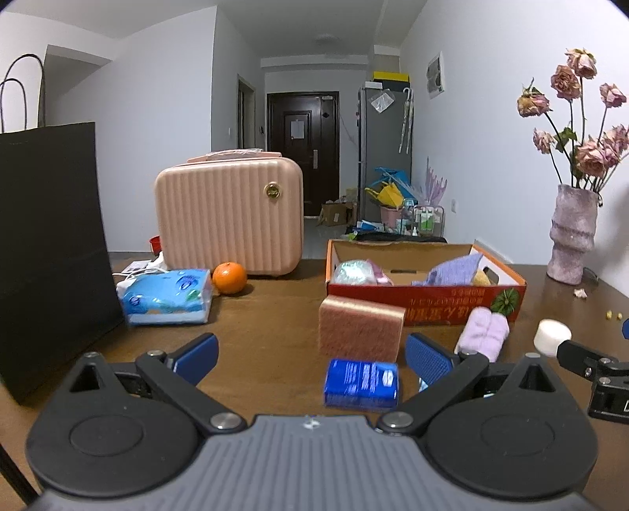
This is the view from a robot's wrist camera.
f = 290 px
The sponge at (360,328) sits 0.33 m from the camera.
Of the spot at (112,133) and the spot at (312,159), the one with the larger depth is the spot at (312,159).
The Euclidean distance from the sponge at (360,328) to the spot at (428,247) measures 0.35 m.
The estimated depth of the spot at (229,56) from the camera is 2.59 m.
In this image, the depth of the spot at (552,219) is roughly 0.56 m.
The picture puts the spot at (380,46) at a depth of 2.95 m.
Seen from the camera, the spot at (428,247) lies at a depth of 0.60 m.
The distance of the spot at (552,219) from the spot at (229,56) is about 3.37 m.
